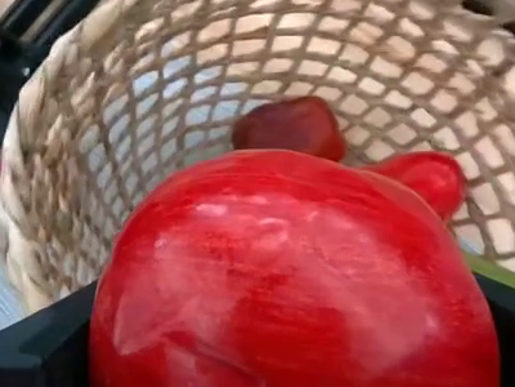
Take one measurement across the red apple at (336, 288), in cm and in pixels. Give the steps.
Real size ≈ 6.7 cm
Edges: (98, 288), (479, 288)
Size in the image = 479 - 98 = 381 px
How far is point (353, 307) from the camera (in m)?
0.06
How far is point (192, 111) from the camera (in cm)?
35.1
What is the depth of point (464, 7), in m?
0.22
